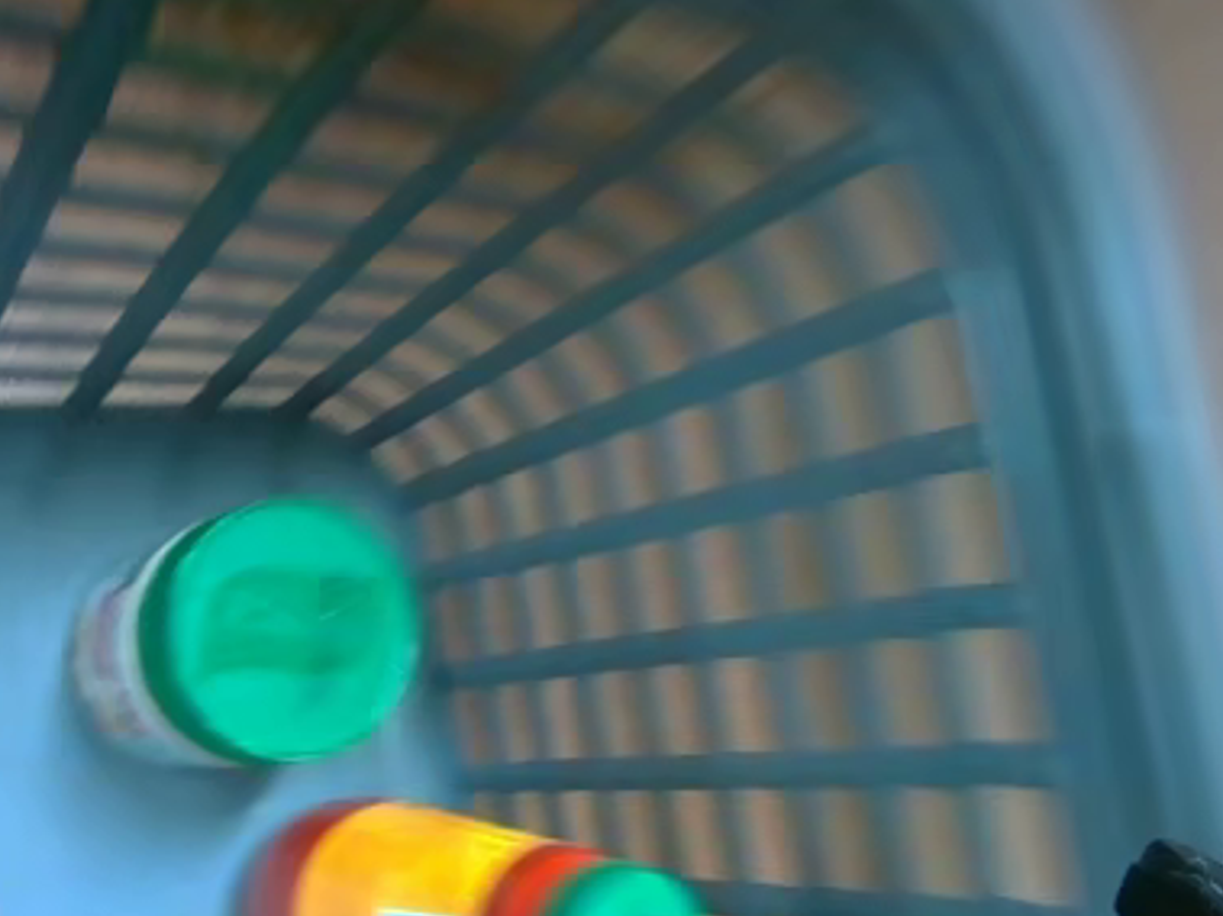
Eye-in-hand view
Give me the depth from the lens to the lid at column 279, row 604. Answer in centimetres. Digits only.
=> 25.5
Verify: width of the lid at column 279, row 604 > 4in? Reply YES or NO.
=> NO
